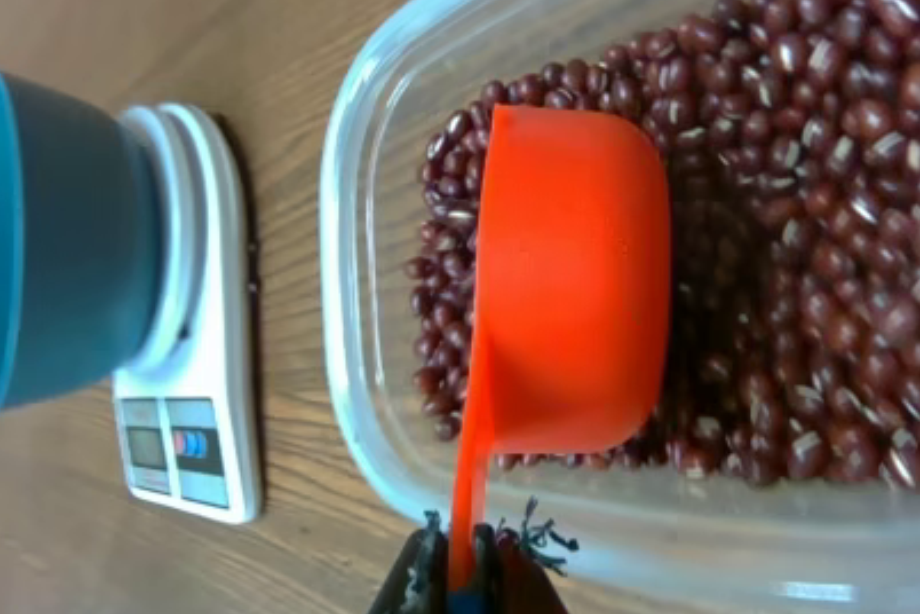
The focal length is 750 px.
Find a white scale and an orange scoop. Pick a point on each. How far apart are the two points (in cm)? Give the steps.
White scale: at (181, 386), depth: about 38.2 cm
Orange scoop: at (573, 303), depth: about 11.3 cm
Offset across the image: about 17.6 cm
Depth offset = 38.2 - 11.3 = 26.9 cm
Total distance = sqrt(offset across the image^2 + depth offset^2) = sqrt(17.6^2 + 26.9^2) = 32.1 cm
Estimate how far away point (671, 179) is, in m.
0.15
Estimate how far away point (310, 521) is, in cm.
33.2
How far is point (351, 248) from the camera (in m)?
0.18
